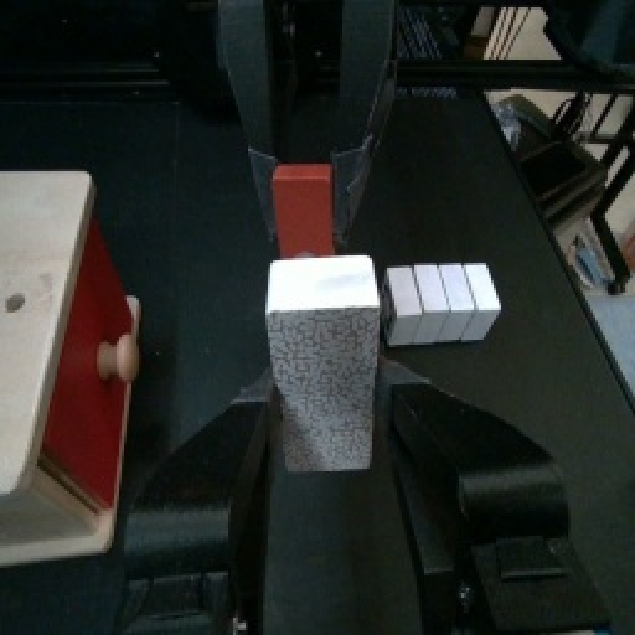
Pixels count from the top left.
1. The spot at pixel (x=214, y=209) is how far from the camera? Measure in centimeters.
38.8 centimeters
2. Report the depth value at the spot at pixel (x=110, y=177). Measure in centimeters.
39.6 centimeters
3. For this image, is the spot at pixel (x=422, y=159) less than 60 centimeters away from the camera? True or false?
true
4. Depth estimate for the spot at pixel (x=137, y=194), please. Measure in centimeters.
38.8 centimeters
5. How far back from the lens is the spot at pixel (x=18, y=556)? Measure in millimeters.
238 millimeters
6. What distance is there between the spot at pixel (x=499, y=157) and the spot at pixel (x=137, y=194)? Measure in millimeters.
415 millimeters
